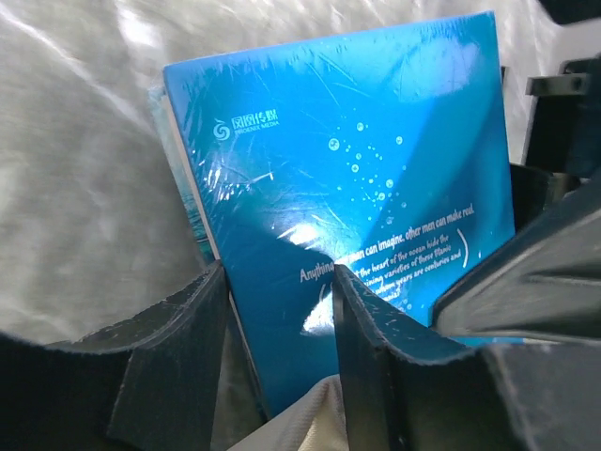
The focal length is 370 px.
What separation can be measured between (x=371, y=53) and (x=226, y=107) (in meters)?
0.061

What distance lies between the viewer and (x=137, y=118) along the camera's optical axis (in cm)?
14.3

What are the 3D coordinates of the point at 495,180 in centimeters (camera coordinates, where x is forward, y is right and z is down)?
(17.9, 9.6, -2.3)

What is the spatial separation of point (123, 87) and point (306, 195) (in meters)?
0.082

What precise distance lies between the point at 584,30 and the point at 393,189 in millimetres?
371

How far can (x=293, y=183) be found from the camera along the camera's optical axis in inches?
5.48

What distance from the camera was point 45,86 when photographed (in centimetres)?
12.7

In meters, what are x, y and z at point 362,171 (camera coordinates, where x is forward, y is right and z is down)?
(0.149, 0.025, -0.023)

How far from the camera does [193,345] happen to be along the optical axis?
0.093m

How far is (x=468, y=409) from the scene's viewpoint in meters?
0.041

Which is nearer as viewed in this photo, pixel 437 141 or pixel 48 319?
pixel 48 319

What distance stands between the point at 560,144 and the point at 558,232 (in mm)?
83

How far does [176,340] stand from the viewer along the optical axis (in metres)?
0.080

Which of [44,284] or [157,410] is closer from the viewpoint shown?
[157,410]

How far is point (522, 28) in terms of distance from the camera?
302mm

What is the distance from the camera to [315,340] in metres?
0.154

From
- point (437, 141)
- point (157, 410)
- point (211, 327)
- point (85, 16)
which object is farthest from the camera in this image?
point (437, 141)

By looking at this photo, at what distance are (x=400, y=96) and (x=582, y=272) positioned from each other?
3.69 inches

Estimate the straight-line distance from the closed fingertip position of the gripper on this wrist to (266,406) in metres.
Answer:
0.057

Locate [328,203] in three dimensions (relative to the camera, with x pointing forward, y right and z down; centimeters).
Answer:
(14.6, 1.1, -1.0)

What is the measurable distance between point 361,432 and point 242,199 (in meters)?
0.083

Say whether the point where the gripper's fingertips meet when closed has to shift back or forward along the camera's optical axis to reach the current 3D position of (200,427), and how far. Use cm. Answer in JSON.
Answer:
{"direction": "back", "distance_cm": 4.8}

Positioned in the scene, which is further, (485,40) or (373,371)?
(485,40)

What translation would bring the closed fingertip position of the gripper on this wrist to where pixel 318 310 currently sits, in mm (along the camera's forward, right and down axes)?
(3, 14, 17)

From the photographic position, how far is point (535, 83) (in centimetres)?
18.7

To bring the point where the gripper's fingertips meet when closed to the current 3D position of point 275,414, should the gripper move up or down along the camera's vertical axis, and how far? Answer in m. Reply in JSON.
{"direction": "down", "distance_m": 0.060}

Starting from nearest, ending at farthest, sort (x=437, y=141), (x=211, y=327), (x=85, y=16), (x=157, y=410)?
1. (x=157, y=410)
2. (x=211, y=327)
3. (x=85, y=16)
4. (x=437, y=141)
